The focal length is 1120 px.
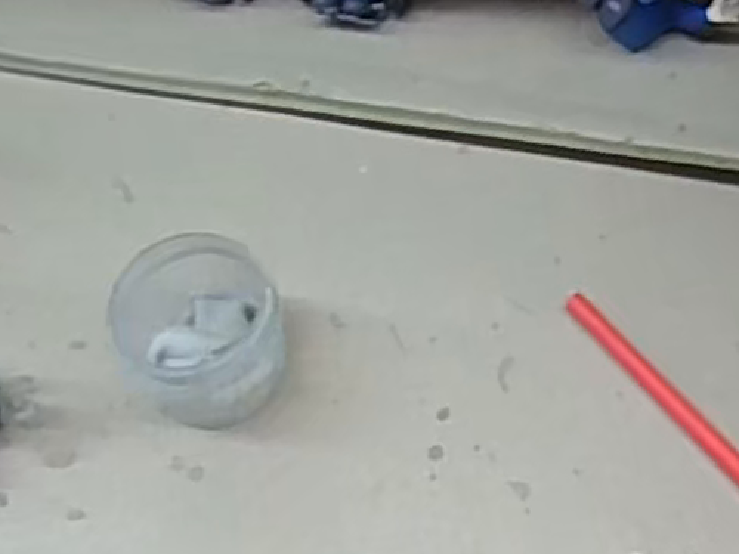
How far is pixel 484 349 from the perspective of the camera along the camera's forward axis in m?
0.393

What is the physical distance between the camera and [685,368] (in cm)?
37.9

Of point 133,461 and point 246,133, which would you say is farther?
point 246,133

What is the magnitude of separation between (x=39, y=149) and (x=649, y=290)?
0.824 feet

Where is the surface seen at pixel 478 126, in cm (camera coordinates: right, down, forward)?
(4.1, -5.8, 42.3)

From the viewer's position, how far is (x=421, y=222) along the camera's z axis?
42.3cm

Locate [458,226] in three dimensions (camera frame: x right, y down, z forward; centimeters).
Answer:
(3.4, -1.9, 42.0)

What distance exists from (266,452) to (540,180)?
144 mm

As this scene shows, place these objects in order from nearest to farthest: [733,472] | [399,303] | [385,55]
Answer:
[733,472] → [399,303] → [385,55]

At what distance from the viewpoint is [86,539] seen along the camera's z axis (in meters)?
0.374

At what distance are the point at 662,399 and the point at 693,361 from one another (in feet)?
0.060

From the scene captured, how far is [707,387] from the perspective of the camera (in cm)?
37.4

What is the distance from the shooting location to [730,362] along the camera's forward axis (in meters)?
0.379

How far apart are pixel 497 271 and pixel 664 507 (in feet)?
0.338

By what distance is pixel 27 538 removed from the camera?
37.8 cm

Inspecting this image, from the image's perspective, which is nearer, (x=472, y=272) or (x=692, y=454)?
(x=692, y=454)

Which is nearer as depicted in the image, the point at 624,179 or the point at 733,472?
the point at 733,472

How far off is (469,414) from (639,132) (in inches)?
4.85

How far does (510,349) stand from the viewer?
39.2 cm

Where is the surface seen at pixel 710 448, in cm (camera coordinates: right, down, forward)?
(11.1, 5.6, 36.3)

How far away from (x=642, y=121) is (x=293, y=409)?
166 mm

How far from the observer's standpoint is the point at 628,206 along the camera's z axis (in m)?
0.414

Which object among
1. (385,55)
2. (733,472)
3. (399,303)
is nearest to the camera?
(733,472)
